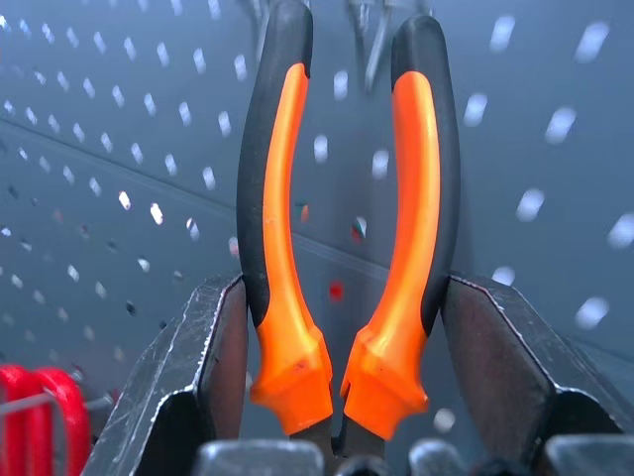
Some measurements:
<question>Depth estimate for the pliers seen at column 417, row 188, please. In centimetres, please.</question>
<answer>8.9 cm</answer>
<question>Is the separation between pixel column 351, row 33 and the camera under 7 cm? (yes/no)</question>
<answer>no</answer>
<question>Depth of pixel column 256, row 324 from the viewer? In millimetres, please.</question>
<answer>91 mm</answer>
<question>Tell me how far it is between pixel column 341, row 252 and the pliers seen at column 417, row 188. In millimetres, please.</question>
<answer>63 mm</answer>
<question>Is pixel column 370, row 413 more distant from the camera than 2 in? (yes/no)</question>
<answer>yes</answer>
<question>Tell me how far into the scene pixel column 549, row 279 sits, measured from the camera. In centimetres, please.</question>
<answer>12.0 cm</answer>
